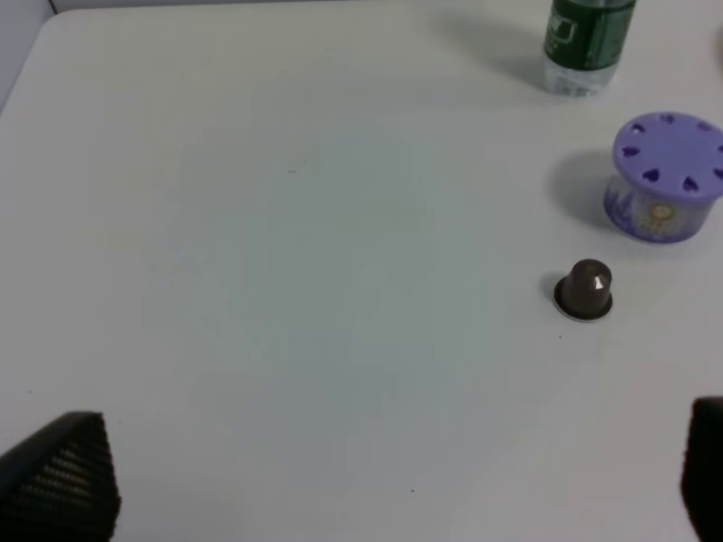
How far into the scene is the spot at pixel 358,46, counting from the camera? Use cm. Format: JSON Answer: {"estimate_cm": 61.4}
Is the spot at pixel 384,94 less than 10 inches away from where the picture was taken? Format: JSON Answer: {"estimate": false}
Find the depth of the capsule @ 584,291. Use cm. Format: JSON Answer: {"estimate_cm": 41.8}
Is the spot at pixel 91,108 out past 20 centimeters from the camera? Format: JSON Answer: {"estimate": true}
